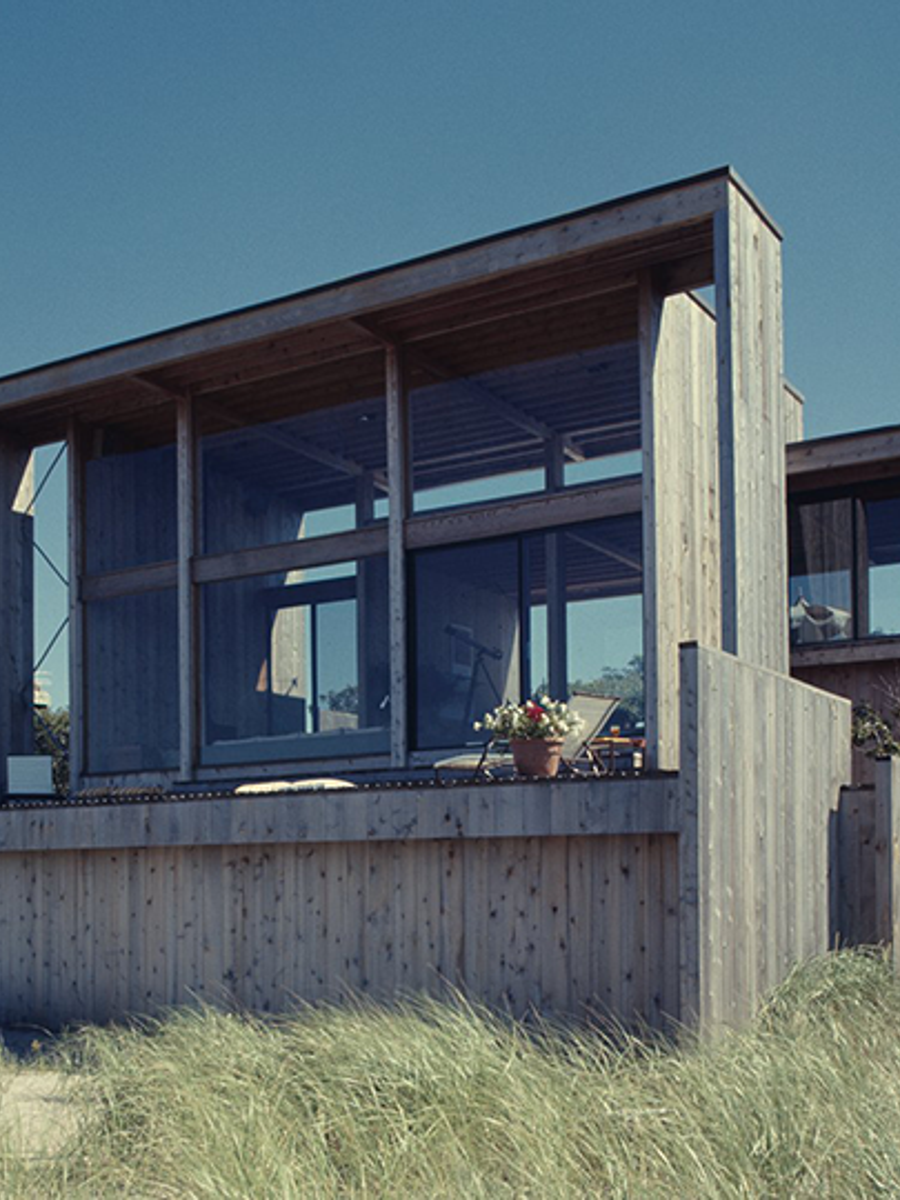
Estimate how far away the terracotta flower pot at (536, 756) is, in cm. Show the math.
Opposite edges: (509, 747), (563, 747)
Real size ~ 32.6 cm
Size in pixels = 563 - 509 = 54 px
Focal length ~ 1420 px
Distance from the camera = focal length * real size / size in pixels = 1420 * 32.6 / 54 = 857.3 cm
